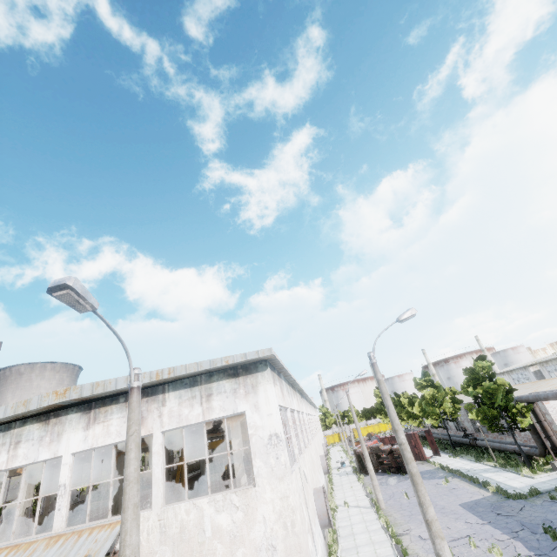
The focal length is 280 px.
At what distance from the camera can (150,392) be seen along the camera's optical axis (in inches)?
498

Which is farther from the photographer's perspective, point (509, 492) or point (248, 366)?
point (509, 492)

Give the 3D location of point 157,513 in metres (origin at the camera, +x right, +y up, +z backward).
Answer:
(-4.57, -8.90, -10.56)

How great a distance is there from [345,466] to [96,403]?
4271 centimetres

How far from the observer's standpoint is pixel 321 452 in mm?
39438

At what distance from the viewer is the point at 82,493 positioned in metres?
32.7

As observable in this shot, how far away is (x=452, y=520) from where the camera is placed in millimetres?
17359

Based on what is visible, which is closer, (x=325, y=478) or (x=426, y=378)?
(x=325, y=478)

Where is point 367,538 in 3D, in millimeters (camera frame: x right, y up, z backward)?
(5651, -16455, -17641)

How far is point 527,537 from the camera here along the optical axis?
44.9 feet

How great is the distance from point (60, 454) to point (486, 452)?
132 ft

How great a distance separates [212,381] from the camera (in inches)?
490

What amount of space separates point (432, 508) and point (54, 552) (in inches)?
517

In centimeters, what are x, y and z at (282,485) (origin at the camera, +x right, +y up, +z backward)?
(15, -769, -1036)

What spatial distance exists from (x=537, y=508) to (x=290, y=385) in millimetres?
15860

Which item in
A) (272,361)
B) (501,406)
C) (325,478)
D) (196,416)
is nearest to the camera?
(196,416)

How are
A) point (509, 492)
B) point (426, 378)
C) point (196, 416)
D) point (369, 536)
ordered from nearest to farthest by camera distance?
1. point (196, 416)
2. point (369, 536)
3. point (509, 492)
4. point (426, 378)

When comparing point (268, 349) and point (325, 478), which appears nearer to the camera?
point (268, 349)

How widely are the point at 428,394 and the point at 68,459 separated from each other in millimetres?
39769

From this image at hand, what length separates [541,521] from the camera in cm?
1478

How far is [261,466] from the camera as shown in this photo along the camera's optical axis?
10727mm

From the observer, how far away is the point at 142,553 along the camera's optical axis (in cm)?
1009

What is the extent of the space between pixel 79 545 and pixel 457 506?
22.3 meters
